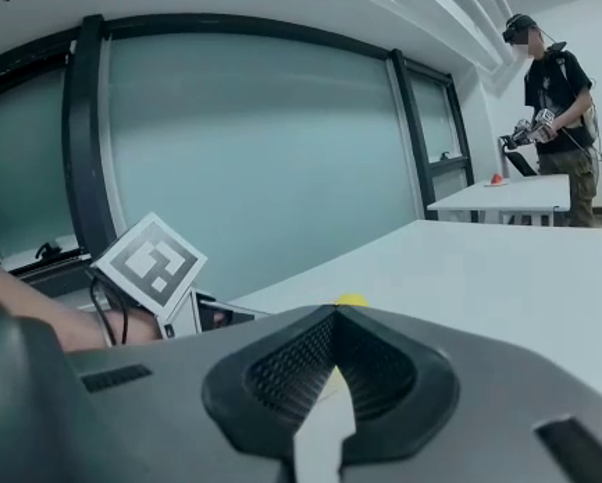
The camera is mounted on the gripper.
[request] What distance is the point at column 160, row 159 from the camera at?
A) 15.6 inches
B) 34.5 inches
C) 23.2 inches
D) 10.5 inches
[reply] C
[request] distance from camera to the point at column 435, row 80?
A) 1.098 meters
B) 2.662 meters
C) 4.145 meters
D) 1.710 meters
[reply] A
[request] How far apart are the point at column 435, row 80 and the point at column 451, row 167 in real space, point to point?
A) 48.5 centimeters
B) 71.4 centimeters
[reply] B
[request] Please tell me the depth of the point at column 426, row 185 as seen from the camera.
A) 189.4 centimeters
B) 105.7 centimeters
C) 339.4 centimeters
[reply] B
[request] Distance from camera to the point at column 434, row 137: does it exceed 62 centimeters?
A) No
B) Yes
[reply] B
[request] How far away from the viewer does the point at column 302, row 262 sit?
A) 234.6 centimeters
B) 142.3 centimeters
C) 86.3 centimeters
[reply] C
